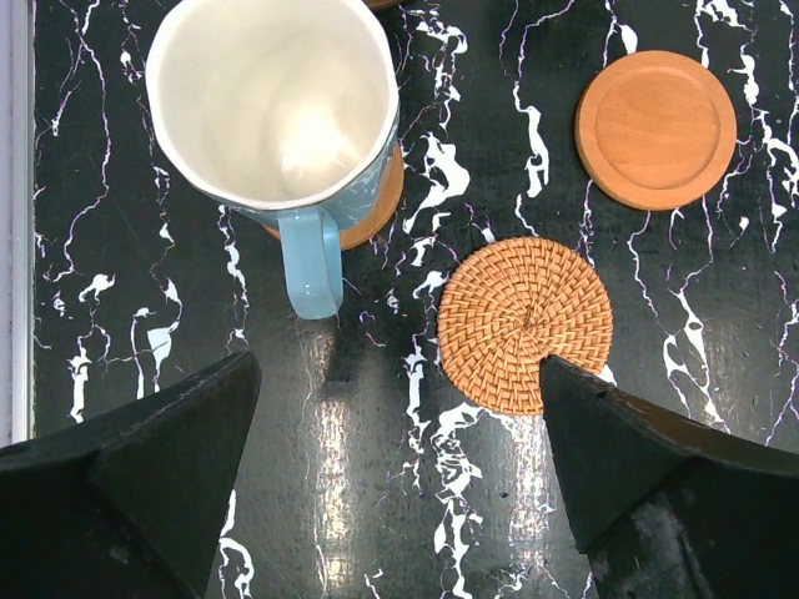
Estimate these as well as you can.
Euclidean distance, fingertips → the light blue cup? 154 millimetres
The woven coaster near (526, 300): still ahead of the fingertips after they advance 140 millimetres in the direction they face? no
left shift needed to align gripper with the wooden coaster near (656, 130)? no
Lateral shift needed to align the end effector with the woven coaster near (526, 300)? 70 millimetres right
Forward gap along the gripper's pointing direction between gripper tips and the wooden coaster near (656, 130)? 170 millimetres
